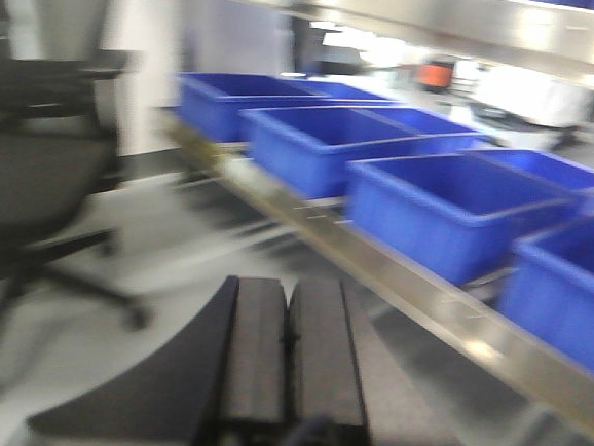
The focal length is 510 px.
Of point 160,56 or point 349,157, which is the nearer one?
point 349,157

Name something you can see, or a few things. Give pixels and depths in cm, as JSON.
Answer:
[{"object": "black office chair", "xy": [23, 186], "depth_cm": 123.9}]

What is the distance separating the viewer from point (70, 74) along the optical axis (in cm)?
156.6

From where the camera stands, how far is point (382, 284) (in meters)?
1.16

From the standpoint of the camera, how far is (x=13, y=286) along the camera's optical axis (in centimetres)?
143.5

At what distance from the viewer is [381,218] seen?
3.732ft

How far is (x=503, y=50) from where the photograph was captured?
0.83 meters

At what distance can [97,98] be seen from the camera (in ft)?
5.11

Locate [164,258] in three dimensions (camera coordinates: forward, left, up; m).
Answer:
(1.929, 0.505, -0.136)

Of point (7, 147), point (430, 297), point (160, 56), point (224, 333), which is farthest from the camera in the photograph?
point (160, 56)

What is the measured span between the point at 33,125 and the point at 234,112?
652 mm

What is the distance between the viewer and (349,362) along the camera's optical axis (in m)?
0.09

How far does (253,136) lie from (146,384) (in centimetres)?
145.4

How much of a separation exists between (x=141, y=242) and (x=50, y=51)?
77.8 centimetres

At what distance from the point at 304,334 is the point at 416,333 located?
173.7 cm

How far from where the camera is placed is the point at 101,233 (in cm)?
182.2

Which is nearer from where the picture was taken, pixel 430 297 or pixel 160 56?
pixel 430 297

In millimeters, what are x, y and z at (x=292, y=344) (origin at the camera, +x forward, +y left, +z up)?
(96, 1, -23)
